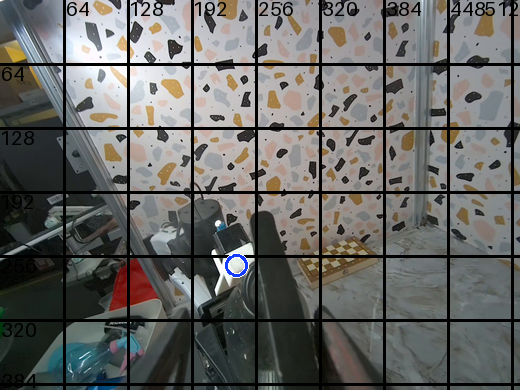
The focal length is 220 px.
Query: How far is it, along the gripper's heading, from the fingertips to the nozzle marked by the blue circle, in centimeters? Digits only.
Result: 9.0
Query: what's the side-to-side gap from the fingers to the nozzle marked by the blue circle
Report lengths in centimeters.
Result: 1.7 to the left
